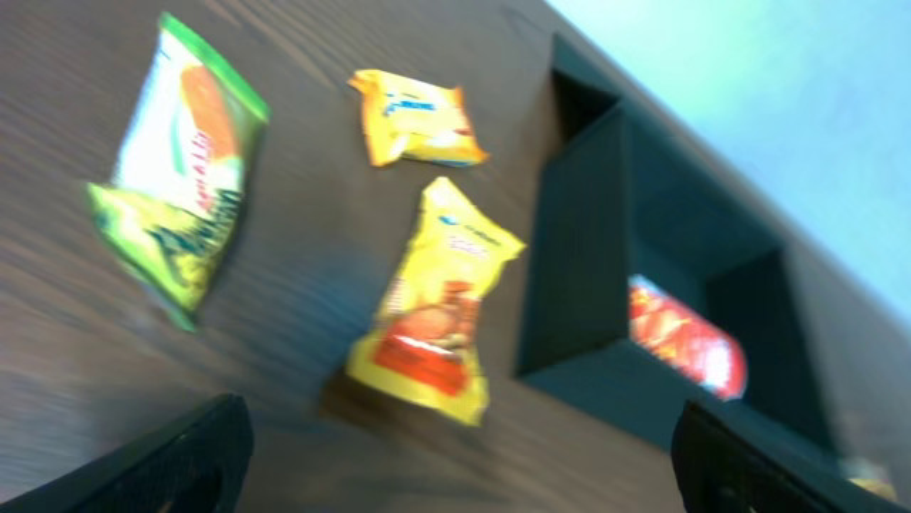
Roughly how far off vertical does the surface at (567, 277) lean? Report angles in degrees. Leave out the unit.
1
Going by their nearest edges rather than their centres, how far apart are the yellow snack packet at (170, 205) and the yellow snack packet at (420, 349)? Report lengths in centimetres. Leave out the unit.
6
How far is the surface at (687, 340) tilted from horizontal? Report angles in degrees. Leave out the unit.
11
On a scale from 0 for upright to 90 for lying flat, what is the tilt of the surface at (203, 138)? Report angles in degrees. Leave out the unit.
77
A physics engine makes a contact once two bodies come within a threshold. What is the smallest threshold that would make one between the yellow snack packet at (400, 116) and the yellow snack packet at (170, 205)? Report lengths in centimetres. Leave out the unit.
5
